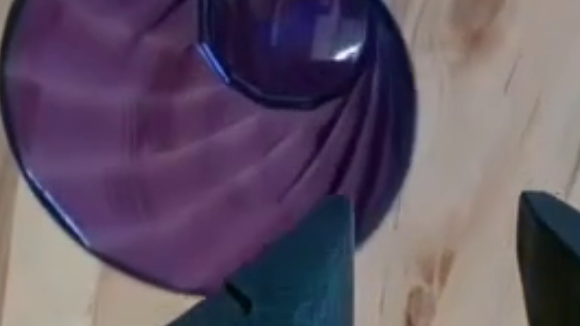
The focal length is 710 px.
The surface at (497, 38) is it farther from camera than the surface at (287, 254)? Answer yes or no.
yes
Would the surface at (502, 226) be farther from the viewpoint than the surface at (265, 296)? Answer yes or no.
yes
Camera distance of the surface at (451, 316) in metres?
0.290
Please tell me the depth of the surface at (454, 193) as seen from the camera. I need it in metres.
0.270
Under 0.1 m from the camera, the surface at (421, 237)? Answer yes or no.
no
